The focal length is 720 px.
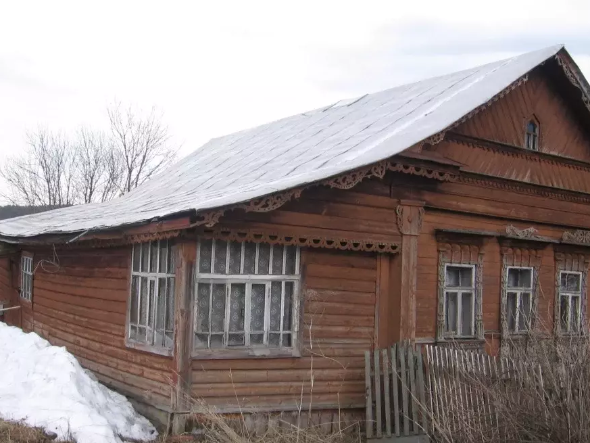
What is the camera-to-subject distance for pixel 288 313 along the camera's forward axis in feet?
28.2

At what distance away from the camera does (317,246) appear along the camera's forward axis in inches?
339

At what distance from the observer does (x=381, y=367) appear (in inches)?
353

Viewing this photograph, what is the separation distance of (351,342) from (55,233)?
456cm

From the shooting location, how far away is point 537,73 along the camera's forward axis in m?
11.2

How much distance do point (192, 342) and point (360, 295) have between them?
93.0 inches

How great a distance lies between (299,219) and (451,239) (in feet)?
8.85

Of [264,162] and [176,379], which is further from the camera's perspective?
[264,162]

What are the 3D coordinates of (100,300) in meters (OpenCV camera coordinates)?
(-2.78, 1.13, 10.27)

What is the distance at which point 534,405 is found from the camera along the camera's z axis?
6.91 m

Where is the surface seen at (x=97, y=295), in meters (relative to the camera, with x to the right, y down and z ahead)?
(-2.84, 1.07, 10.38)

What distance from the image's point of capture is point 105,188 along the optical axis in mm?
36018

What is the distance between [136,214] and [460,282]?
15.5ft

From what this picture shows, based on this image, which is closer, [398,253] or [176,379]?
[176,379]

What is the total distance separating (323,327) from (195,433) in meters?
2.03

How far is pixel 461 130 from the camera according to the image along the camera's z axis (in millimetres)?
10058

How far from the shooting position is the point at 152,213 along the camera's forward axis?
316 inches

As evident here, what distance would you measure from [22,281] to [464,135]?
9.35 meters

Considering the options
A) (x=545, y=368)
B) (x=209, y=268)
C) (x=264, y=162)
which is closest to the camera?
(x=545, y=368)

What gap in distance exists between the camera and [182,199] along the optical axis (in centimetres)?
1001

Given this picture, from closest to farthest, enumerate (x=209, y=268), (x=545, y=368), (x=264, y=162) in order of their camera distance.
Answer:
(x=545, y=368) → (x=209, y=268) → (x=264, y=162)

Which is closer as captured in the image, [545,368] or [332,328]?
[545,368]

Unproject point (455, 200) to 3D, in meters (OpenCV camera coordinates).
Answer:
(2.26, -0.30, 10.09)
